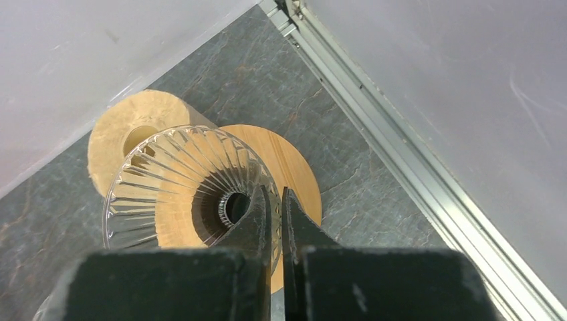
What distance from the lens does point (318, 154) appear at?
1.103 ft

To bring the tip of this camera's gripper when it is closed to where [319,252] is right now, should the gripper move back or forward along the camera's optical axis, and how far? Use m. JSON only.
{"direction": "back", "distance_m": 0.115}

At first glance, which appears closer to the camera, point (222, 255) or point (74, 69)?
point (222, 255)

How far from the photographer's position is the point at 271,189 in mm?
144

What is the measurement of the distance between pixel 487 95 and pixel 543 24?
0.231 feet

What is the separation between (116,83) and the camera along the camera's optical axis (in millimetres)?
384

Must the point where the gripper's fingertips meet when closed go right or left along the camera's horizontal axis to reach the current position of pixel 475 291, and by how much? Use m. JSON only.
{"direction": "right", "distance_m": 0.023}

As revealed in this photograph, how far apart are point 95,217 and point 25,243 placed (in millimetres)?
119

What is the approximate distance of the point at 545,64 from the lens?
0.492 ft

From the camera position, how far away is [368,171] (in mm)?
320

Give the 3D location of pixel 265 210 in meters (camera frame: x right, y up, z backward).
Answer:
(-0.006, -0.019, -0.110)

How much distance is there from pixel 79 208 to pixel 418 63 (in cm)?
45.4

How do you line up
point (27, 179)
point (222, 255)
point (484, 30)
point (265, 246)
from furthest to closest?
1. point (27, 179)
2. point (484, 30)
3. point (265, 246)
4. point (222, 255)

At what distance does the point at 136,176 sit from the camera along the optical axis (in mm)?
158

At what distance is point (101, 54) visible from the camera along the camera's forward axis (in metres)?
0.34

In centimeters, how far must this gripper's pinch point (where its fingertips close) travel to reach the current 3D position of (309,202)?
4.9

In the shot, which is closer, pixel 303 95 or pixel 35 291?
pixel 303 95

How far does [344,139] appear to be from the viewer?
0.33 meters

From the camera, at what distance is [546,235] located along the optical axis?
0.791 ft

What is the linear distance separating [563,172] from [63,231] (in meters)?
0.54

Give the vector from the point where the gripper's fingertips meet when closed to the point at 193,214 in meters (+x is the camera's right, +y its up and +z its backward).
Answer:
(-0.051, -0.014, -0.022)

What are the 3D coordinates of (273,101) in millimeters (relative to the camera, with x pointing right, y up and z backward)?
(-11, 75, -360)

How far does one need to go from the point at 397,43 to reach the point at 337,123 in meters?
0.10

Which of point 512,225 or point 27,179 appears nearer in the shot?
point 512,225

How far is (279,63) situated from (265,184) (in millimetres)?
253

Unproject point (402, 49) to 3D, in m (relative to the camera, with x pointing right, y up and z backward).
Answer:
(0.112, 0.104, -0.266)

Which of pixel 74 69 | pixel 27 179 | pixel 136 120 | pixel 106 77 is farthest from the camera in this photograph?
pixel 27 179
